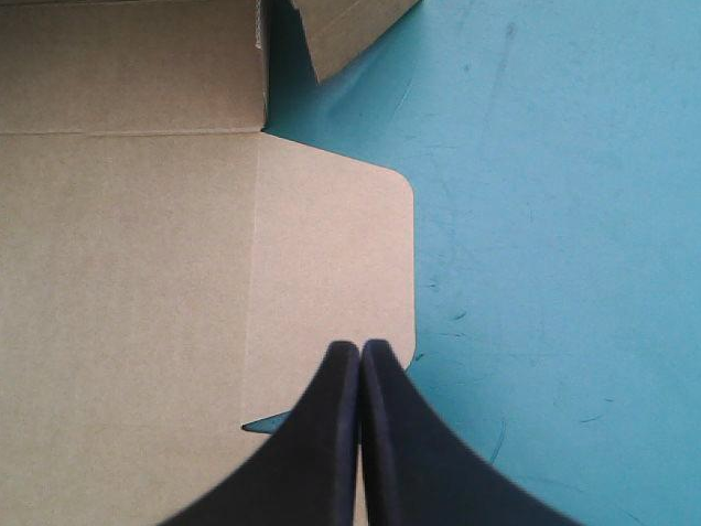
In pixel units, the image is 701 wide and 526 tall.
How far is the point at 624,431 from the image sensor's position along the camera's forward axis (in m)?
0.298

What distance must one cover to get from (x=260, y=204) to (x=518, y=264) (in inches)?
6.30

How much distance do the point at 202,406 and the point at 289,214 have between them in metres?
0.124

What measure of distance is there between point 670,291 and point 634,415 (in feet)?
0.233

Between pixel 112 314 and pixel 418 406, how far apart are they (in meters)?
0.291

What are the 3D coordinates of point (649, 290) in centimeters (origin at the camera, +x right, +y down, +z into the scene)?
(16.7, 1.5, 30.8)

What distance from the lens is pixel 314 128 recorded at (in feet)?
1.131

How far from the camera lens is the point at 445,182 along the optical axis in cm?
33.0

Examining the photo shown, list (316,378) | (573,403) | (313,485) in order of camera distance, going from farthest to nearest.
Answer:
(573,403) > (316,378) > (313,485)

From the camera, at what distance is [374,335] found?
319 millimetres

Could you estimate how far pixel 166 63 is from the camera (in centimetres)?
36.2

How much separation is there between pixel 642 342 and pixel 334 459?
0.281 m

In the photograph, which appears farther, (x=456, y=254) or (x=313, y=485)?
(x=456, y=254)

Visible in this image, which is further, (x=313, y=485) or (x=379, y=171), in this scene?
(x=379, y=171)

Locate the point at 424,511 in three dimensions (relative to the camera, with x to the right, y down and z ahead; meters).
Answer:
(0.008, 0.028, 0.063)

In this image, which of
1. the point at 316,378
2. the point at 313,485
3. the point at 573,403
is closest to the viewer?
the point at 313,485

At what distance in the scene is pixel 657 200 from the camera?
316mm

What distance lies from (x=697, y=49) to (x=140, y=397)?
39.4 centimetres

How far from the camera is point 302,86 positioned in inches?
13.81

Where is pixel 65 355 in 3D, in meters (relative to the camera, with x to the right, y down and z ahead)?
(-0.172, 0.056, 0.335)

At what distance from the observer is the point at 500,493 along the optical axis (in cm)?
6.7

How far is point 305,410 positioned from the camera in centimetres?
9.0

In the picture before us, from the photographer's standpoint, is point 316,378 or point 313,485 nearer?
point 313,485
